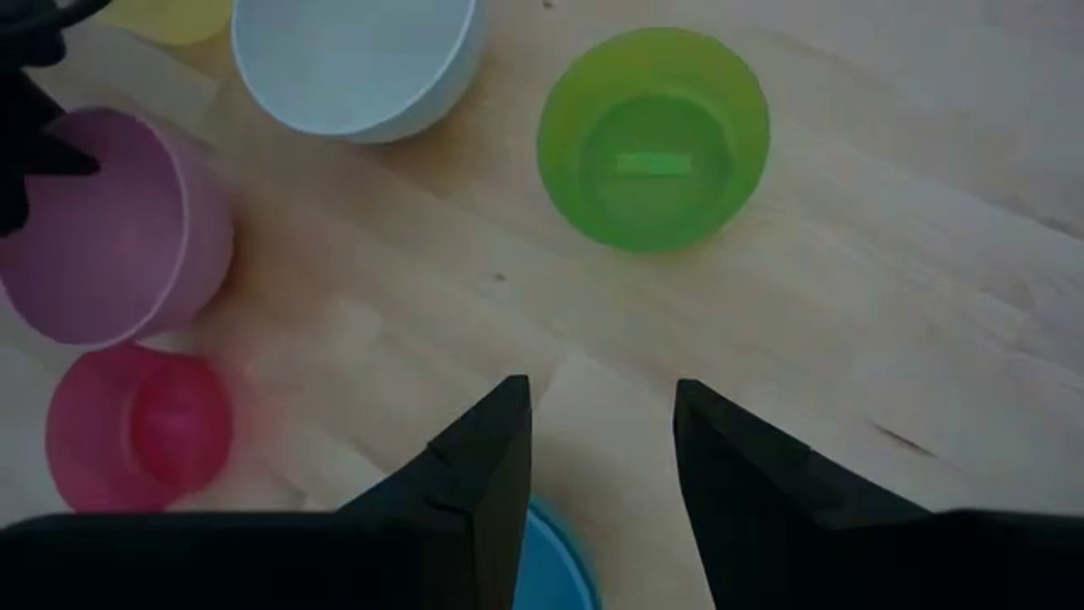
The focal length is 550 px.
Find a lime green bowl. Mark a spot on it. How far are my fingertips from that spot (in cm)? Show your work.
Where the fingertips would meet: pixel (599, 400), depth ≈ 10.9 cm
Lime green bowl: pixel (652, 133), depth ≈ 33.1 cm
Ahead = object depth - fingertip depth = 33.1 - 10.9 = 22.2 cm
Right of the fingertips ≈ 5.4 cm
Down from the fingertips ≈ -12.3 cm
Straight-line distance = √(ahead² + right² + down²) = √(22.2² + 5.4² + (-12.3)²) = 25.9 cm
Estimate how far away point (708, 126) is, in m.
0.323
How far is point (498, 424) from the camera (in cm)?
8.3
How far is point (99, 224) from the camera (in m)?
0.373
